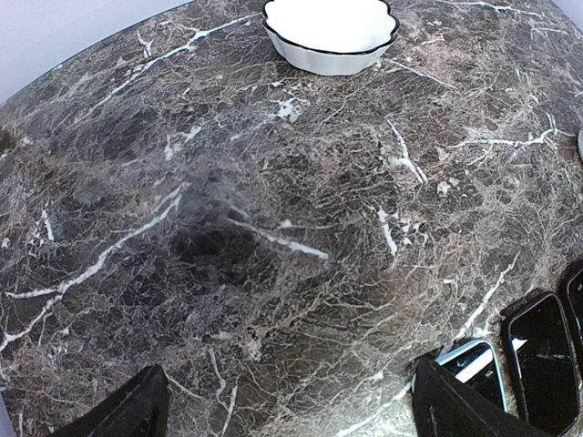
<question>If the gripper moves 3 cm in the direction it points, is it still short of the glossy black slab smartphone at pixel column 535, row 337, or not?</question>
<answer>Yes.</answer>
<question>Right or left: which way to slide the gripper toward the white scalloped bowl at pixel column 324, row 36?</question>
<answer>Going by the photo, right.</answer>
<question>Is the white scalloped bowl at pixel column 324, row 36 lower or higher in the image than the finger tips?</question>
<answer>In the image, the white scalloped bowl at pixel column 324, row 36 appears higher than the finger tips.</answer>
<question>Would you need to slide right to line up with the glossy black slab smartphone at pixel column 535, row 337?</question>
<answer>Yes.</answer>
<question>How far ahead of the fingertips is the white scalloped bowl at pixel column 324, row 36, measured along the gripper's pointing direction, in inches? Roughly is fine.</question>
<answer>Looks like 12 in.</answer>
